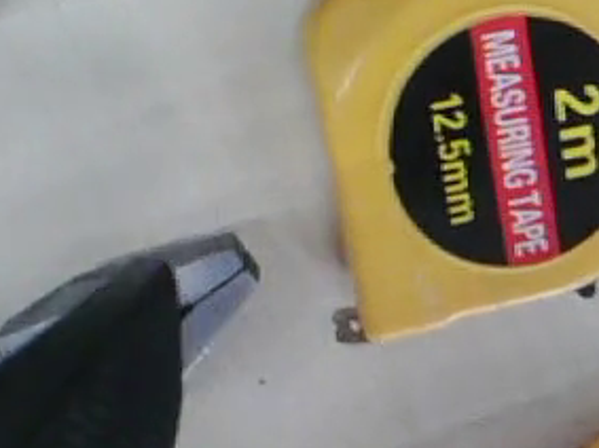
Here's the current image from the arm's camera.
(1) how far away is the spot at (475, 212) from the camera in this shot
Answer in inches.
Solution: 6.5 inches
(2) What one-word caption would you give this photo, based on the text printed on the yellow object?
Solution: Measuring
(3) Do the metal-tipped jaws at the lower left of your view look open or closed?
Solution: They look closed, with their tips together.
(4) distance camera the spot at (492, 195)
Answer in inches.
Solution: 6.4 inches
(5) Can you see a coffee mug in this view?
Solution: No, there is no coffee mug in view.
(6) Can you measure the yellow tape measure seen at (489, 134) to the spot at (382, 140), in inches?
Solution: 0.7 inches
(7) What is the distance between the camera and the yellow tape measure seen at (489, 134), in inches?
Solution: 6.3 inches
